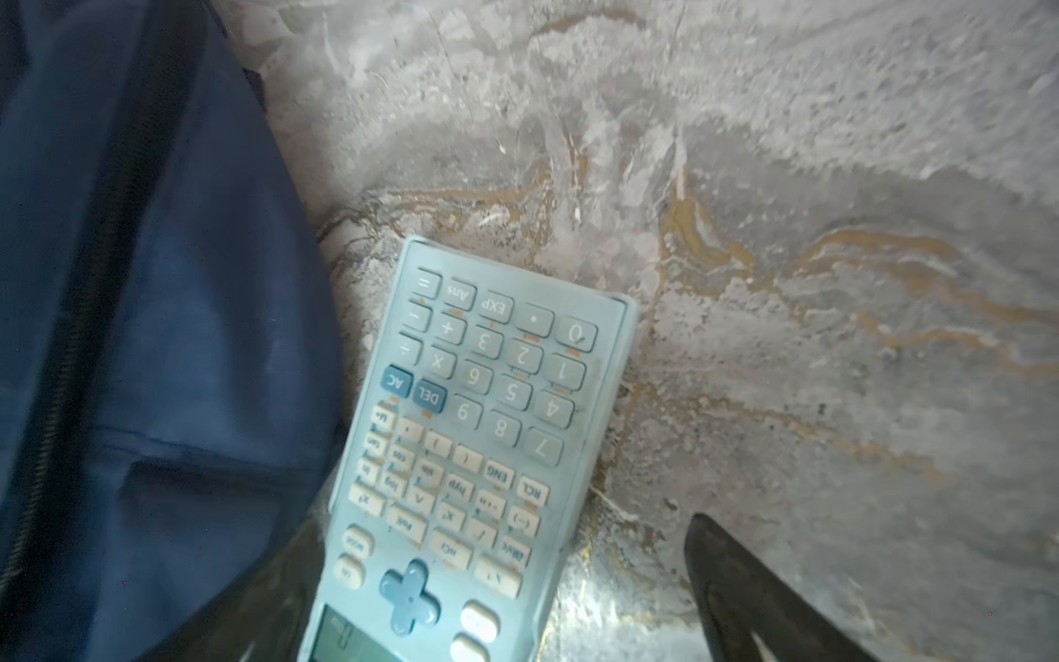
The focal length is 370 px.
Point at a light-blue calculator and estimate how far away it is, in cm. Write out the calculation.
Location: (498, 362)
Opposite edges: (346, 444), (579, 513)
Size in the image = √((579 - 346)² + (513 - 444)²) = 243 px
True size ≈ 8.1 cm
Depth = focal length · true size / size in the image = 370 · 8.1 / 243 = 12.3 cm
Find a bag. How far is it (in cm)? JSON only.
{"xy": [171, 350], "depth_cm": 11.2}
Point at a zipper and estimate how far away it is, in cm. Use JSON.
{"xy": [71, 380], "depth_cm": 10.3}
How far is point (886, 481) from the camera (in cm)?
9.5
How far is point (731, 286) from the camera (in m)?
0.109
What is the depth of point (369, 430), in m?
0.127
